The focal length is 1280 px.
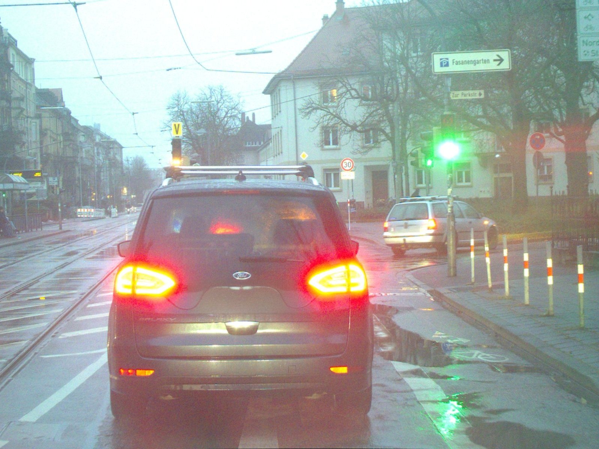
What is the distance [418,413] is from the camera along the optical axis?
9.45 metres

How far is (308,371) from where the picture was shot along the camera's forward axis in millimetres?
8063

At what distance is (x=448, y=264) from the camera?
92.6 feet

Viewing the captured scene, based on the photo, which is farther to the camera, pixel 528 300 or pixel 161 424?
pixel 528 300

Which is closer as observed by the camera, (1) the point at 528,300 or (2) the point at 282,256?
(2) the point at 282,256

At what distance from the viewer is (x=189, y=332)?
8004 mm

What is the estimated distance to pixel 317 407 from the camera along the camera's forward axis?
8.05 meters

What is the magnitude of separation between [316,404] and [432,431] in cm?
87

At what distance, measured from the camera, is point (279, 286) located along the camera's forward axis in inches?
318

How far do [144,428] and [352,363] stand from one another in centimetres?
137

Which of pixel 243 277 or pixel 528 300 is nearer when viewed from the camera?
pixel 243 277

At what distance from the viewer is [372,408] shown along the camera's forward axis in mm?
8057

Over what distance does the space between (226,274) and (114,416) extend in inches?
44.1

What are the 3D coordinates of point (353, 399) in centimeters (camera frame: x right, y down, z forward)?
(34, 110, 809)

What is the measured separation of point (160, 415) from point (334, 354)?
115 centimetres

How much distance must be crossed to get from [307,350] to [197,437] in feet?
2.88

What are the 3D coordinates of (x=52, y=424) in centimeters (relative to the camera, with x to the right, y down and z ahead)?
(-156, 125, 810)

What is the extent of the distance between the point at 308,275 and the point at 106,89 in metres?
29.3

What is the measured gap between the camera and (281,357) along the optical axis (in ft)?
26.4

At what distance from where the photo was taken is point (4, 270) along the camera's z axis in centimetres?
3596

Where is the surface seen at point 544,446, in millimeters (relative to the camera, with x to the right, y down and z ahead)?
(1542, 1389, 8076)
